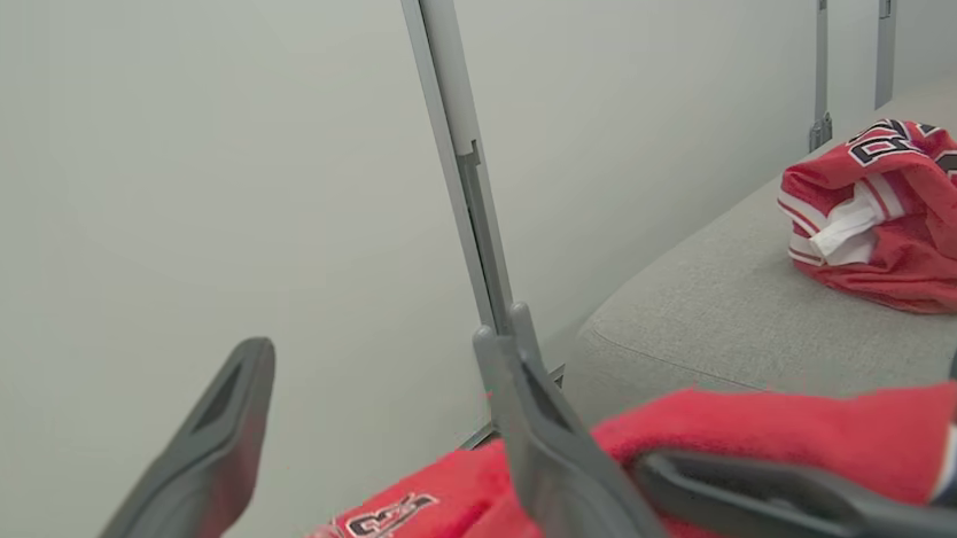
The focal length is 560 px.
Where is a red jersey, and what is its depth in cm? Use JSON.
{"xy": [911, 217], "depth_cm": 41.5}
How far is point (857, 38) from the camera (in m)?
1.19
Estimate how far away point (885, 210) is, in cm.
42.6
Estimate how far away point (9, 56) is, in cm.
46.1
